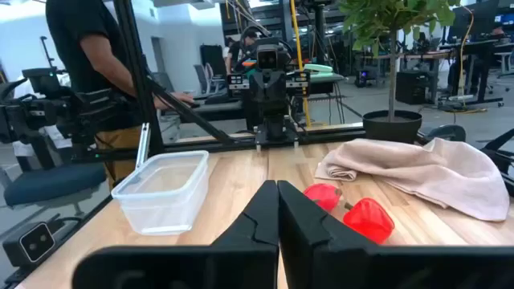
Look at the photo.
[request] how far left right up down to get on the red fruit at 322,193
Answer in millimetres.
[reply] 94mm to the right, 156mm down.
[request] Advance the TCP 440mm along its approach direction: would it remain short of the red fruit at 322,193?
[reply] No.
